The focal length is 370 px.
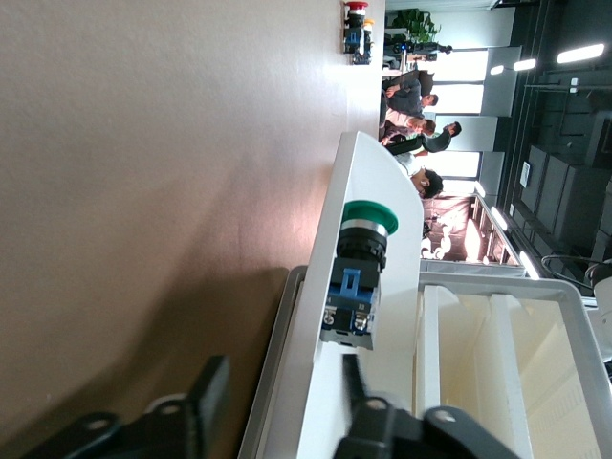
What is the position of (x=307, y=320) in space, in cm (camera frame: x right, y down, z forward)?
(-0.1, 4.0, 17.0)

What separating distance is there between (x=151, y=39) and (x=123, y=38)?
0.063ft

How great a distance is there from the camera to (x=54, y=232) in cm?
12.8

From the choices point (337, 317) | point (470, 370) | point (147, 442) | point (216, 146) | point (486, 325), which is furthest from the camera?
point (470, 370)

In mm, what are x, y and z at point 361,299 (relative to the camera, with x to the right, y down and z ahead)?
(28, 35, 194)

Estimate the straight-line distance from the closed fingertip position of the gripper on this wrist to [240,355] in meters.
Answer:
0.148

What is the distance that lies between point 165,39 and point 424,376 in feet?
1.024

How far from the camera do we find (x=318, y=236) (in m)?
0.204

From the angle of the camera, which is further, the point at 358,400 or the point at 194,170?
the point at 194,170

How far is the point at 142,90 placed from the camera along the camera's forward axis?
16.6cm

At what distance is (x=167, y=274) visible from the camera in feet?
0.640

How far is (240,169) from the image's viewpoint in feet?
0.894

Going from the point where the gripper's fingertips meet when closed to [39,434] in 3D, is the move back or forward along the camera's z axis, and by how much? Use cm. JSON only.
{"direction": "back", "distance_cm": 3.5}

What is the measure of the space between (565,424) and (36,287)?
41.7cm

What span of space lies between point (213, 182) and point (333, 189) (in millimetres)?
76

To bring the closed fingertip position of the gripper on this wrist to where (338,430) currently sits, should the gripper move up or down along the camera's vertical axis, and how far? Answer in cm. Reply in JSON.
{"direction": "down", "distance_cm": 10.6}

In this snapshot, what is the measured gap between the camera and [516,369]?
31.7 cm

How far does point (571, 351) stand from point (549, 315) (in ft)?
0.149

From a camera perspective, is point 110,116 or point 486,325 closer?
point 110,116

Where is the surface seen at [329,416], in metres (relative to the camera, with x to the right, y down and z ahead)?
(0.017, 0.151, 0.305)

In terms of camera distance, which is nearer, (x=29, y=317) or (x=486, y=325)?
(x=29, y=317)

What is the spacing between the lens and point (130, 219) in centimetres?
16.5

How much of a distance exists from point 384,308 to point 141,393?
25.1 cm

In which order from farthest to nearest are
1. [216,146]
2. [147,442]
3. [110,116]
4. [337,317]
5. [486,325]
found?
[486,325]
[216,146]
[337,317]
[110,116]
[147,442]

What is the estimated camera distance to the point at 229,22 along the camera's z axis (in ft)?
0.781

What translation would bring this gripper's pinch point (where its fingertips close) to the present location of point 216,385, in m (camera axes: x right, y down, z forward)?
(-0.025, -0.004, -0.024)

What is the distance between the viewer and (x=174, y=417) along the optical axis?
0.362 ft
